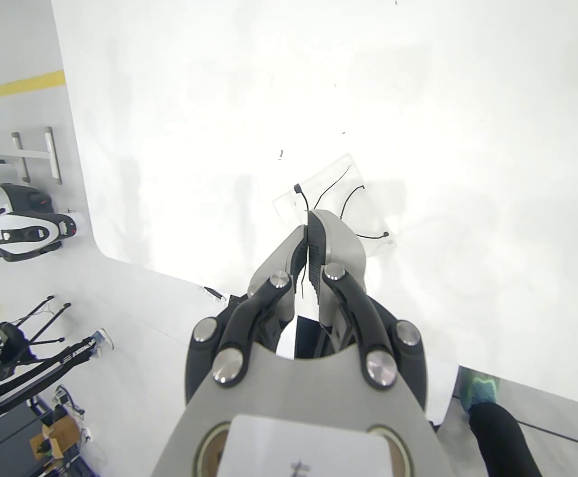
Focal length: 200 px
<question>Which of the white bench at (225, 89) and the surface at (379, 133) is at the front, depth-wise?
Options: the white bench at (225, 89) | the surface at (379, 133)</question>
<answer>the surface at (379, 133)</answer>
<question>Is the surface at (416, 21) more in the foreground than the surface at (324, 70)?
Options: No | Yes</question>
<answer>Yes</answer>
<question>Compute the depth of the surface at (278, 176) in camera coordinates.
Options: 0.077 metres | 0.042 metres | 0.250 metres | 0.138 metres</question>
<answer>0.250 metres</answer>
